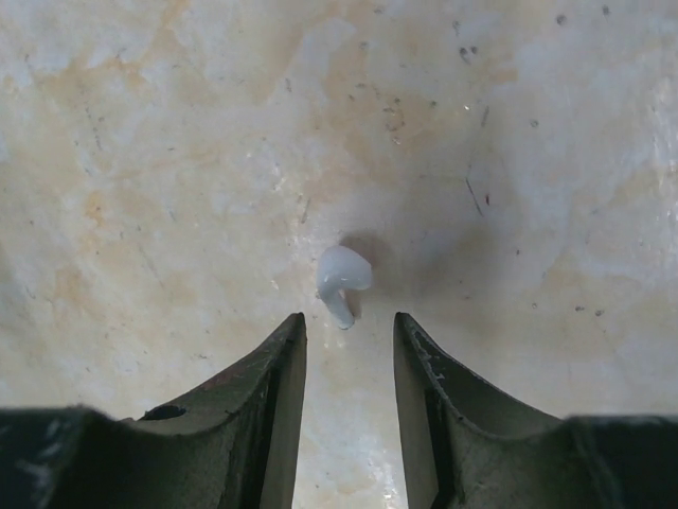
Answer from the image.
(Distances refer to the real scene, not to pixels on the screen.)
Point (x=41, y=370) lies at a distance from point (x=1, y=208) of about 9.0 cm.
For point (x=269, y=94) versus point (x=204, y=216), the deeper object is point (x=204, y=216).
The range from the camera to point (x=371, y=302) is 16.1 cm.
